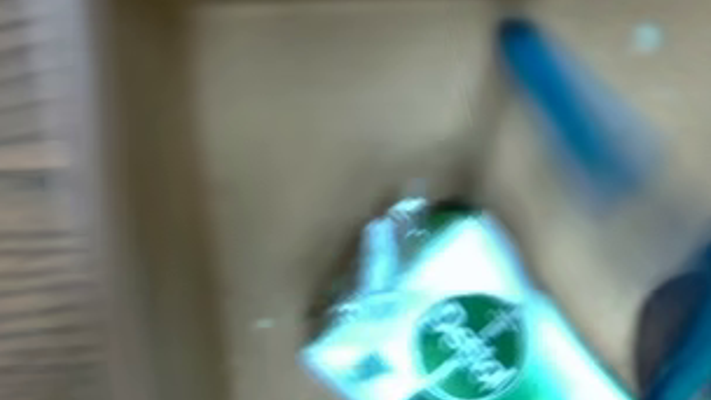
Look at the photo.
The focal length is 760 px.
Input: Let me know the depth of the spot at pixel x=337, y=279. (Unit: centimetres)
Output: 20.4 cm
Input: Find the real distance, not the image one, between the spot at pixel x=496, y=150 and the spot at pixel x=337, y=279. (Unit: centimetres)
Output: 5.4 cm
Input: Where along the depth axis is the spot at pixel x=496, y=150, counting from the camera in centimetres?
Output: 20.0 cm
